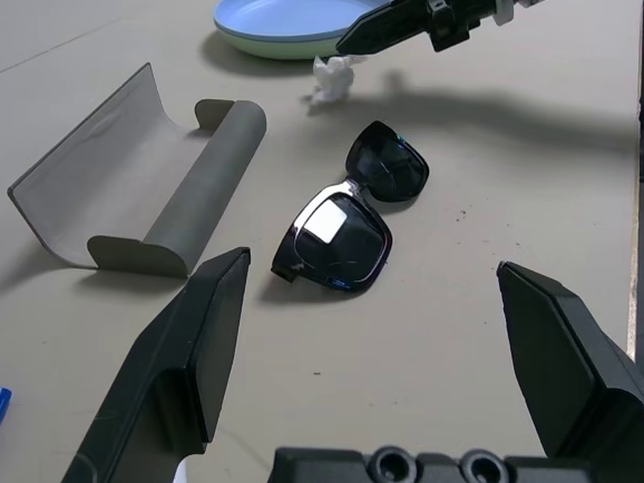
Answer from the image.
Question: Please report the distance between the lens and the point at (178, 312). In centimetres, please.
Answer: 9.2 cm

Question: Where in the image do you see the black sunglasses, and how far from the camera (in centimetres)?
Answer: (352, 215), 25.3 cm

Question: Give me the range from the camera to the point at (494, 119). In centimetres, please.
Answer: 34.8 cm

